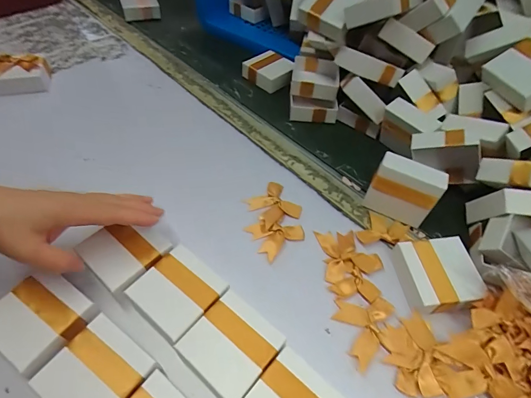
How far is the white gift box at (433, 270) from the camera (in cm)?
34.1
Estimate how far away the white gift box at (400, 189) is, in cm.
38.3
